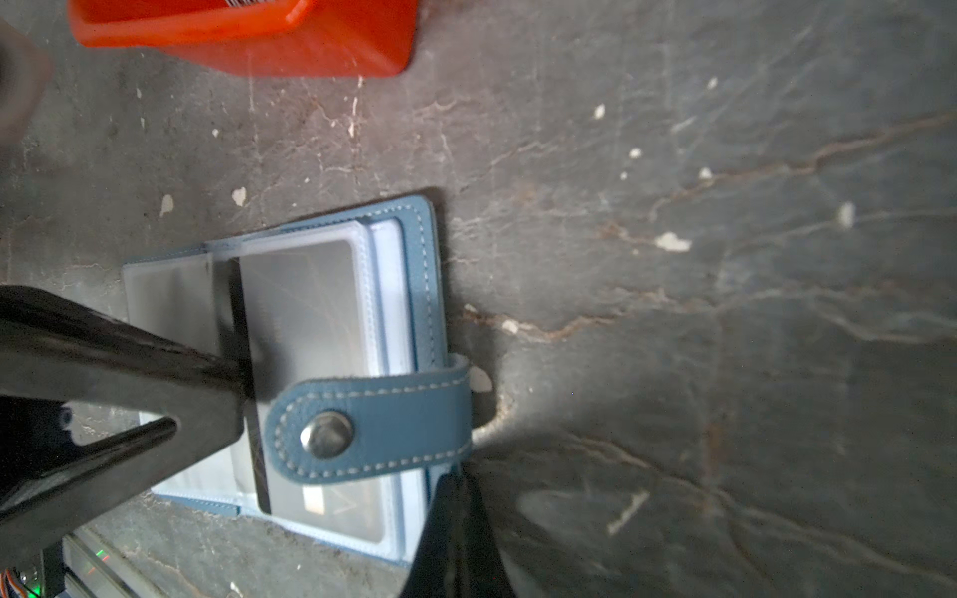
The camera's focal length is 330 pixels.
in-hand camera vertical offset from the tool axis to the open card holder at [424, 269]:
2.1 inches up
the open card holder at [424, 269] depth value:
3.5 inches
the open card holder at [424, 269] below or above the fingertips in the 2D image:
above
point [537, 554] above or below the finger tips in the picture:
below
